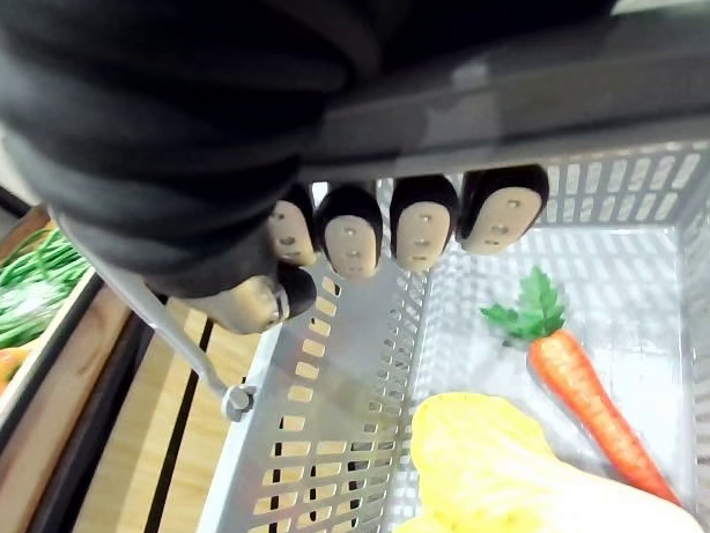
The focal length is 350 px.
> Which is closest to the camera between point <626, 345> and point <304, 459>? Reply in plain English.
point <304, 459>
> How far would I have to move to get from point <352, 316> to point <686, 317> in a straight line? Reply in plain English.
Approximately 24.7 centimeters.
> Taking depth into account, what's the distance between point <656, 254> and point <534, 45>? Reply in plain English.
Just about 32.2 centimeters.
